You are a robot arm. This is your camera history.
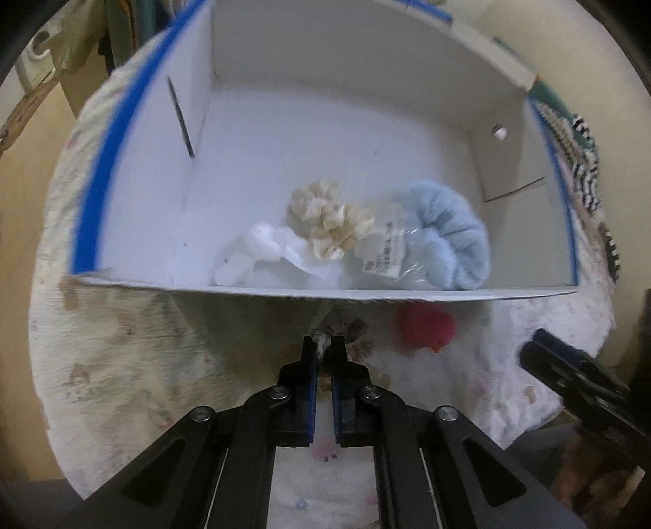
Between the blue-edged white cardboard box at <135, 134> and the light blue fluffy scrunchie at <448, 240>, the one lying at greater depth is the light blue fluffy scrunchie.
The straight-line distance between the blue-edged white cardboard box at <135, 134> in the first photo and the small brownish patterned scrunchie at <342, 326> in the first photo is 17.9 cm.
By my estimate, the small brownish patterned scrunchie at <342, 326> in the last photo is 18.8 cm from the camera.
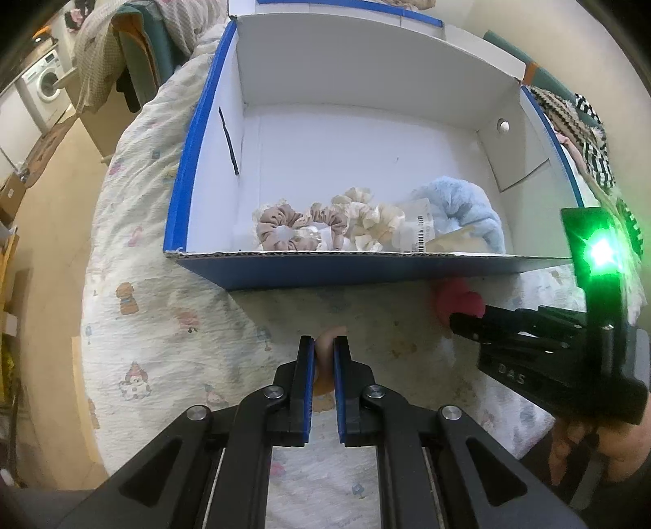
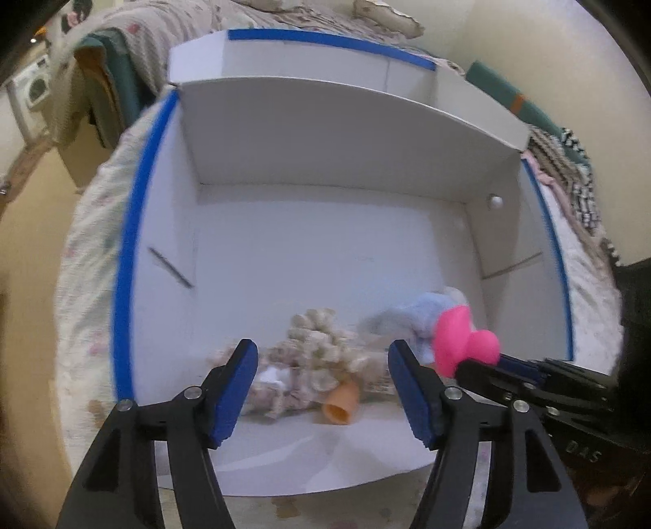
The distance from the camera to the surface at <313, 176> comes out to 23.9 cm.
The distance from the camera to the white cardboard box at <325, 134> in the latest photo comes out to 18.3 cm.
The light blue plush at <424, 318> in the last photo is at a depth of 18.8 cm.
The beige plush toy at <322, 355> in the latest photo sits 18.4 cm from the camera.
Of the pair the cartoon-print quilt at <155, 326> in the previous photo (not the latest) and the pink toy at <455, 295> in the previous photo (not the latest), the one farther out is the pink toy.
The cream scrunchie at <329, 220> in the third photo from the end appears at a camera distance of 16.9 cm.
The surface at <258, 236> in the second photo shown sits 17.3 cm from the camera.
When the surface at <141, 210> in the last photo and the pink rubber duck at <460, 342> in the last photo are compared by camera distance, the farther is the pink rubber duck at <460, 342> in the last photo.
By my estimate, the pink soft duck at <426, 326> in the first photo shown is 18.6 cm from the camera.
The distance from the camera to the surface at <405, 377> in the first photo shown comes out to 19.3 cm.
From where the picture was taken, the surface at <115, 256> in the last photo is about 19.0 cm away.
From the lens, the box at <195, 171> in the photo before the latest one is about 10.2 cm away.
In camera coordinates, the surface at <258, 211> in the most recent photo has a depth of 23.1 cm.
